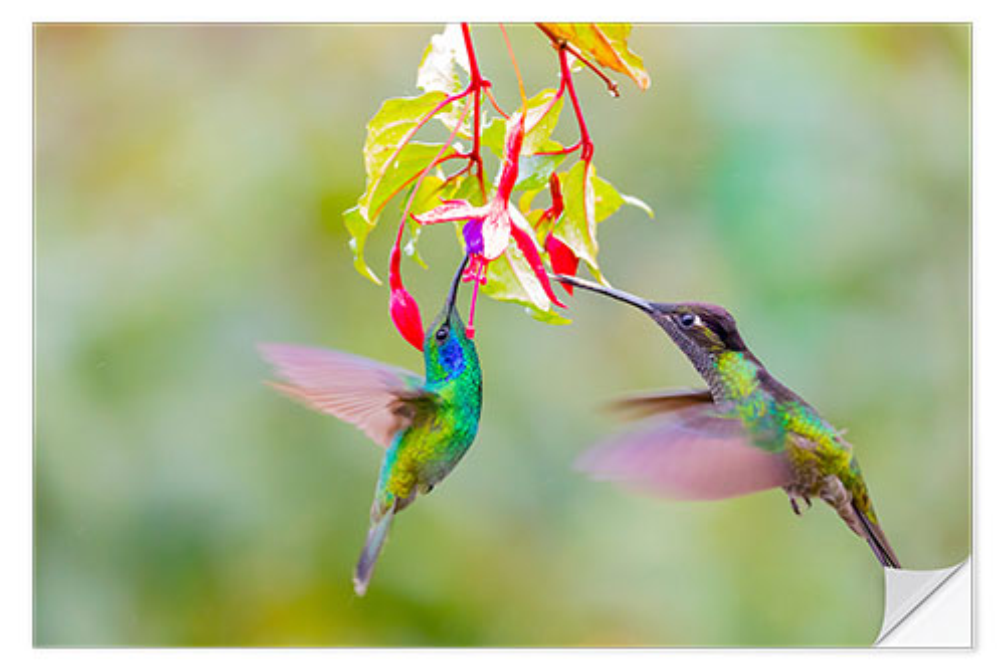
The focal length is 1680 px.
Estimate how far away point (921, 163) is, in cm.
61.0
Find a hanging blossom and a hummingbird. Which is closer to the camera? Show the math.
Hanging blossom: at (495, 224), depth ~ 43.0 cm
Hummingbird: at (732, 428), depth ~ 51.1 cm
Comparison: 43.0 < 51.1
Closer: hanging blossom
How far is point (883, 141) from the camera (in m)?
0.618
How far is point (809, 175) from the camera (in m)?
0.623
